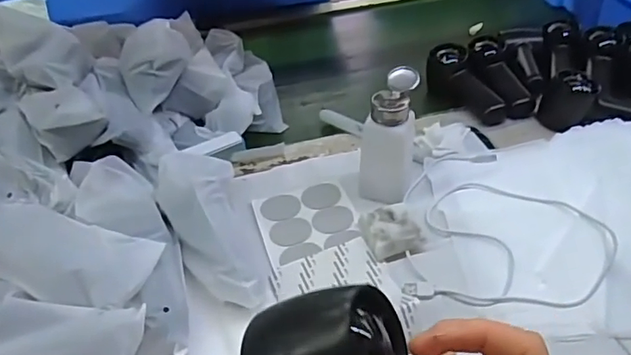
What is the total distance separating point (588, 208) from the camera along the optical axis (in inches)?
22.54

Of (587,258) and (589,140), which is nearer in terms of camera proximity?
(587,258)

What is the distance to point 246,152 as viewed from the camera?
68.5cm

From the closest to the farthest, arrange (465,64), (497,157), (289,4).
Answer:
(497,157)
(465,64)
(289,4)

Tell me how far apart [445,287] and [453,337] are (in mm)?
292

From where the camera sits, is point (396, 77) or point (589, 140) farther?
point (589, 140)

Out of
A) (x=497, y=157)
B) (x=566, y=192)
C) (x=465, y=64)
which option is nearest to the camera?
(x=566, y=192)

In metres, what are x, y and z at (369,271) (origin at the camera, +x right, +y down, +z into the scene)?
(0.055, 0.095, 0.530)

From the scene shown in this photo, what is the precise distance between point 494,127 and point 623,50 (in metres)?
0.234

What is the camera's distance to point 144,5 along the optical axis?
3.391ft

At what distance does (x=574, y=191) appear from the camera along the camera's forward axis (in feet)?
1.958

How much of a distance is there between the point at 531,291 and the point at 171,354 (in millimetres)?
342

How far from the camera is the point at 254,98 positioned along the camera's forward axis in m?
0.720

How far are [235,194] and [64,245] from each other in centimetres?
19.8

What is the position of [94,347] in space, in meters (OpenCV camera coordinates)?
(-0.187, 0.144, 0.440)

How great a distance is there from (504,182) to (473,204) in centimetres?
5.8

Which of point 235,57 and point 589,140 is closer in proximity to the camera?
point 589,140

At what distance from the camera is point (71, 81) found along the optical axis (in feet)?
2.019

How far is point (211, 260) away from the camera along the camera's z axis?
0.506 m

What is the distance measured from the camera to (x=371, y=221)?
1.853ft

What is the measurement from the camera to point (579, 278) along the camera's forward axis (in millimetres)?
507

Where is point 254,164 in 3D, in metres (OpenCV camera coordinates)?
(-0.081, -0.017, 0.687)

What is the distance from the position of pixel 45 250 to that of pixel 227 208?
6.94 inches
